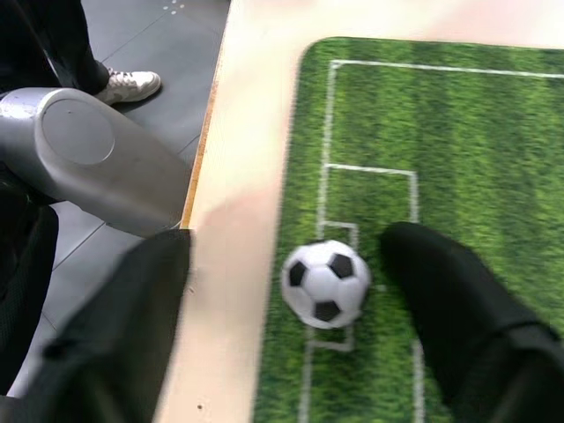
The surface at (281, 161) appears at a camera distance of 0.13 meters.
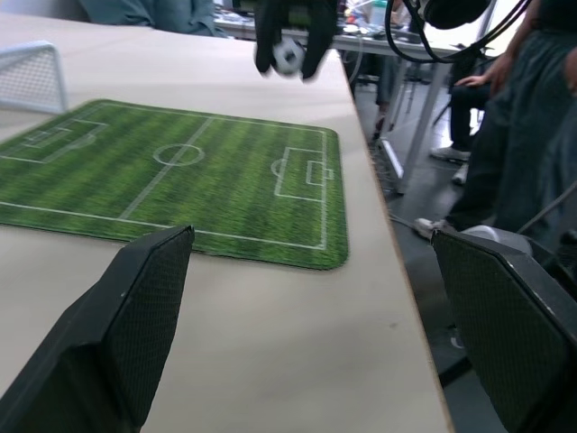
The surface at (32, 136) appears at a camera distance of 0.25 meters.
